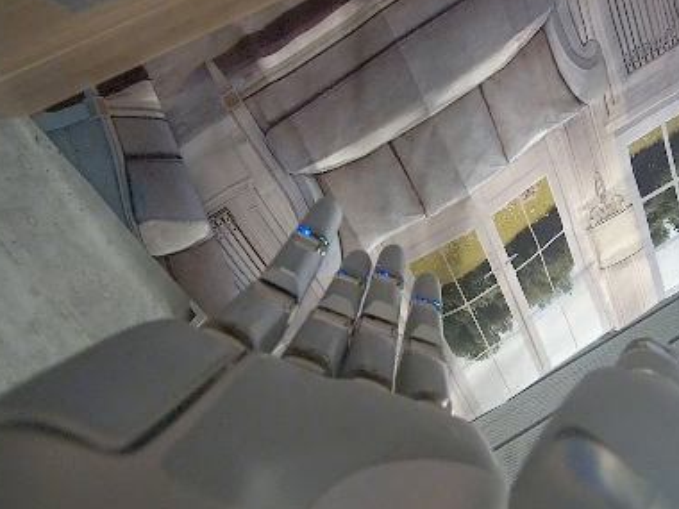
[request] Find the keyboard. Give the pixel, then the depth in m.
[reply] not in the image
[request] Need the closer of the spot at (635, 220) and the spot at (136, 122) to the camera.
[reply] the spot at (136, 122)
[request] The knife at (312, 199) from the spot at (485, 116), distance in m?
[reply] can't see any knife
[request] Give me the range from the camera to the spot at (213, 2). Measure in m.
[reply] roughly 0.577 m
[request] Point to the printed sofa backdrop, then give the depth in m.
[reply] (397, 116), 0.723 m
